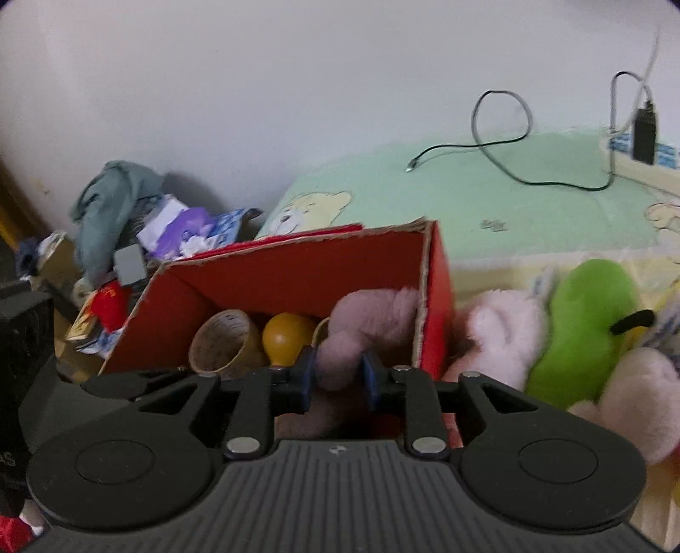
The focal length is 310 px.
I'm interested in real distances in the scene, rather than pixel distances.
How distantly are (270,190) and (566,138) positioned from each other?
2.097ft

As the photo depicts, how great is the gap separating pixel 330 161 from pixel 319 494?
2.071 ft

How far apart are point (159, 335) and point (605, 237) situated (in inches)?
19.87

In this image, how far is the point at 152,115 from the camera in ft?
2.051

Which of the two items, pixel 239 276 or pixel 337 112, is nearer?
pixel 239 276

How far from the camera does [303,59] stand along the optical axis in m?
0.458

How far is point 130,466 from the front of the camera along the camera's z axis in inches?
1.62

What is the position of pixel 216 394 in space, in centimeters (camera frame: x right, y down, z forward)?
(-3.5, 3.3, 8.0)

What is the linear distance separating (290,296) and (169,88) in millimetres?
625

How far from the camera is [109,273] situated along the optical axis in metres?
0.619

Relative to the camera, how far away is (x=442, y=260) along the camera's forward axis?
19.1cm

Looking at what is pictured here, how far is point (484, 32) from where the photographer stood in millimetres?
332

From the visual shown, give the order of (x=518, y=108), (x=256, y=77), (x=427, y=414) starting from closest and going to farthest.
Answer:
(x=427, y=414), (x=518, y=108), (x=256, y=77)

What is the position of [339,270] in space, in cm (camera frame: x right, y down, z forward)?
(0.0, -0.4, 24.5)

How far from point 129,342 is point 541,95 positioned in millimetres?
661

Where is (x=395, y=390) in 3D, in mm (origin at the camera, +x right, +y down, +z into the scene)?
(17, 36, 92)

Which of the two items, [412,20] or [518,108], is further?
[518,108]

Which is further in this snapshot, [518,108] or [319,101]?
[319,101]

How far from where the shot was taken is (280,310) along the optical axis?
31.4 centimetres

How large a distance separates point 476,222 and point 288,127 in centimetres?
42.2

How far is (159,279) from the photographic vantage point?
1.014 feet

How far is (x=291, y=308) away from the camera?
0.998ft

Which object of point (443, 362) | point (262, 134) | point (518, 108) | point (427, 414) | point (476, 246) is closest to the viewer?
point (427, 414)
